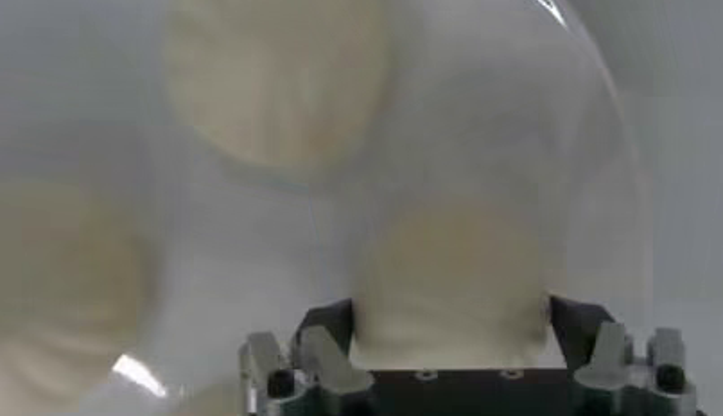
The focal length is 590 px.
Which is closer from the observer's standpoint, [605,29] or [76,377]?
[76,377]

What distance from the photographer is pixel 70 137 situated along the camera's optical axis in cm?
21.7

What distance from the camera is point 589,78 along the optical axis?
22.0 cm

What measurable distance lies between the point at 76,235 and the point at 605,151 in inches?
7.75

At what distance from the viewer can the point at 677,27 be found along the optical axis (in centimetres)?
24.5

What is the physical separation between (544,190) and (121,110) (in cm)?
16.1

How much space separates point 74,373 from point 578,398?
0.157 m

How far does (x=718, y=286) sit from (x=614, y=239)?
69 millimetres

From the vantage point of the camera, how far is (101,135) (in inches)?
8.58

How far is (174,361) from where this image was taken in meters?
0.230

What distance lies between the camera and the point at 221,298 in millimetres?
229

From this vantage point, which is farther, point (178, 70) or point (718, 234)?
point (718, 234)

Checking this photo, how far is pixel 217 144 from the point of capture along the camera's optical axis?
220mm

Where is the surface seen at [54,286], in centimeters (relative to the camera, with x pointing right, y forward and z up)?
(-9.9, 20.6, -2.5)

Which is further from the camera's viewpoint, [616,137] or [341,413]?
[616,137]

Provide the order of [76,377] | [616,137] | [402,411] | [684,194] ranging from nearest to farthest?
[402,411] → [76,377] → [616,137] → [684,194]

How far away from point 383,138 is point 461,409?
11.3 centimetres

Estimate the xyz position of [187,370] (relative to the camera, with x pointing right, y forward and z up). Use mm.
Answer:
(-64, 230, -60)

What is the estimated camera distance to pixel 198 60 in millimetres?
213

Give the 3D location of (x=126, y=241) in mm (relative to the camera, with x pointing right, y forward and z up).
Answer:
(-82, 220, -11)

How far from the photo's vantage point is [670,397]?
5.61 inches

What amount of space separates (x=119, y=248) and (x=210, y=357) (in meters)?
0.052

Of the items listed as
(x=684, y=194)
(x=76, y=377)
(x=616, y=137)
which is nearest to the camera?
(x=76, y=377)
